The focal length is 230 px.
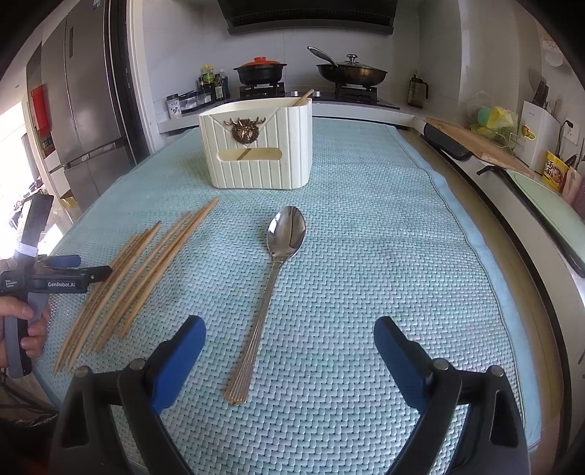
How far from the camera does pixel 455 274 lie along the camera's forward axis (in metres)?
0.197

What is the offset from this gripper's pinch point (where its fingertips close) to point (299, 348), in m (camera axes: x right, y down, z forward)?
(0.007, 0.036, 0.031)

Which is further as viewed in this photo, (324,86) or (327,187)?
(324,86)

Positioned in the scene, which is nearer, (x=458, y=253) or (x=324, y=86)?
(x=458, y=253)

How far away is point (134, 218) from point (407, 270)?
40.0 cm

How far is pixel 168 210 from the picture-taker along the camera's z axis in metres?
0.311

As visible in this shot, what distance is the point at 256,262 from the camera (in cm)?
22.7

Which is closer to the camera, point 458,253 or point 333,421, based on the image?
point 333,421

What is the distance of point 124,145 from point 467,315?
1237 mm

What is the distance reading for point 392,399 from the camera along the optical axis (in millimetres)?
123

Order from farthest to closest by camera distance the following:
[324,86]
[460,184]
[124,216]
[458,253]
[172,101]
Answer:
[324,86], [172,101], [460,184], [124,216], [458,253]

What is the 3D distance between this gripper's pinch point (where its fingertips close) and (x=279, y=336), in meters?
0.050

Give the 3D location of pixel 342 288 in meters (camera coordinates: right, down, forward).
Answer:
(0.048, 0.032, 0.199)

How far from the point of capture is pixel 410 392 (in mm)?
64

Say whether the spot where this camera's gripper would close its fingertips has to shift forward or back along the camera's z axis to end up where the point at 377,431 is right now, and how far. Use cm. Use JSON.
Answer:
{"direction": "back", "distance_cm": 2.2}

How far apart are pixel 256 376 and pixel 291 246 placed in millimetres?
131

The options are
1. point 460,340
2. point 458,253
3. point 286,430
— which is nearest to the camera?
point 286,430

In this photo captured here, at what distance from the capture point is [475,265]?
203 millimetres

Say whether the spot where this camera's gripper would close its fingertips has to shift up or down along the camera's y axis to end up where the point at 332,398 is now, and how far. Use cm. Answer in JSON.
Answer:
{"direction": "down", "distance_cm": 6.5}

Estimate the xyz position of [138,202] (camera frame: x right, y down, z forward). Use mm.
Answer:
(-284, -95, 347)

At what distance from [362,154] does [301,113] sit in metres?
0.237

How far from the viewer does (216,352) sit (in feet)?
0.520

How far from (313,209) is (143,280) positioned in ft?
0.726

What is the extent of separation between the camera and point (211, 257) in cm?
22.8

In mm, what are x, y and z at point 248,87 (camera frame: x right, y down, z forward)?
(-187, -770, 828)

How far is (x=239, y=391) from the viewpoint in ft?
0.444

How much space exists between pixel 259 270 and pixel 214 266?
4.7cm
